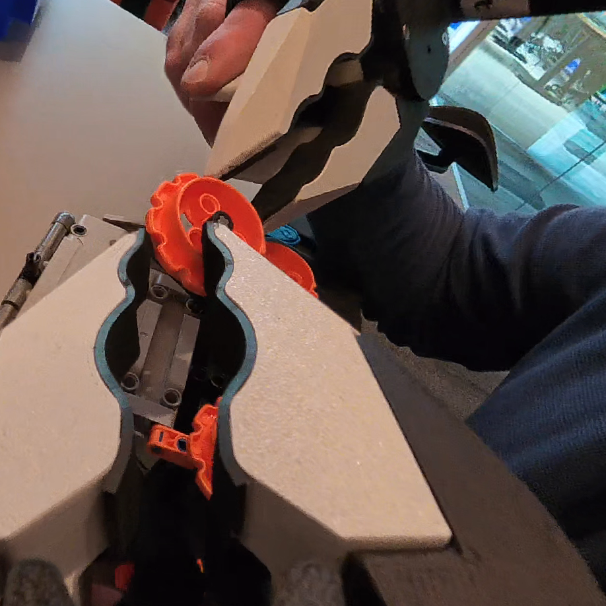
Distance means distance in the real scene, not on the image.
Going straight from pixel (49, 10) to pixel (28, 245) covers 301 millimeters.
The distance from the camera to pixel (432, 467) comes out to 78 millimeters.
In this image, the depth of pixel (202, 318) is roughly 219 millimeters.
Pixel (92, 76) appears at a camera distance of 437 millimeters.
